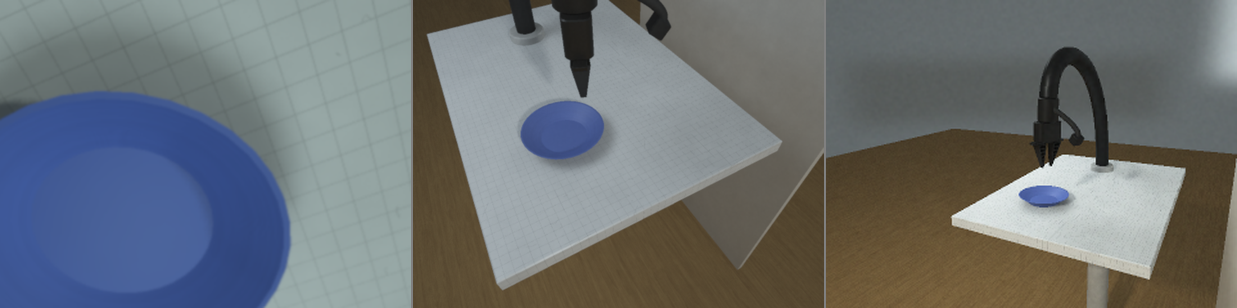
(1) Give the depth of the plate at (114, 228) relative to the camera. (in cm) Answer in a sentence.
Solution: The camera is 24.7cm from the plate at (114, 228).
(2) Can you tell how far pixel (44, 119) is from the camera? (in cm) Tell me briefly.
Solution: About 20.1cm from the camera.
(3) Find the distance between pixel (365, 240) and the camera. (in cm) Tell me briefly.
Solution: Approximately 26.3cm.
